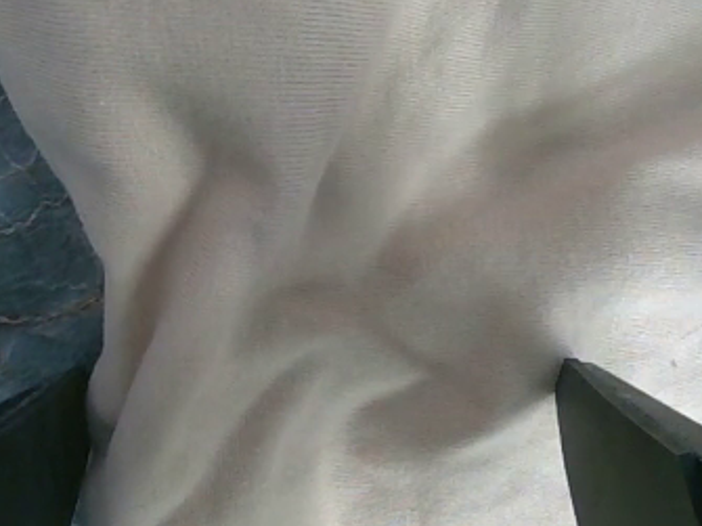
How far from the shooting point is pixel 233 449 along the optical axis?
0.136 meters

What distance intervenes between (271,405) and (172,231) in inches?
1.37

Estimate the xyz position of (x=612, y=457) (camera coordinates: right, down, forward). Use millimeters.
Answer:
(38, 29, 120)

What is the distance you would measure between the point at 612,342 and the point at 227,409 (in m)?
0.072

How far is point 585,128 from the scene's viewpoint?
0.488 feet

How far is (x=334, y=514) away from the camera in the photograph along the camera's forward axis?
151mm

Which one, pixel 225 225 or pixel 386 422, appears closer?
pixel 225 225

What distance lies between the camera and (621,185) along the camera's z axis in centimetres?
14.5

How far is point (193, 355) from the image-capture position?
0.128m

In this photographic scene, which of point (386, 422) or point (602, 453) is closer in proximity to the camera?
point (602, 453)

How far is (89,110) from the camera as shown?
114 millimetres

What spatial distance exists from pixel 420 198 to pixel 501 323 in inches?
1.07

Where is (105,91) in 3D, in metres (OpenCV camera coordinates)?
(-0.034, -0.024, 0.113)

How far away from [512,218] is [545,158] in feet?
0.043

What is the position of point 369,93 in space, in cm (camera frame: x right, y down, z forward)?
(0.3, -2.6, 12.8)

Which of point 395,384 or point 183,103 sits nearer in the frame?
point 183,103

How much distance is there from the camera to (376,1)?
121 millimetres

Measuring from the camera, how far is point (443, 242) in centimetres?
14.4

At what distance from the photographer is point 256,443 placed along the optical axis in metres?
0.138

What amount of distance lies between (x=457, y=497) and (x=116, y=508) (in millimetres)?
64

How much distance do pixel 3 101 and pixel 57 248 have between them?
26 millimetres
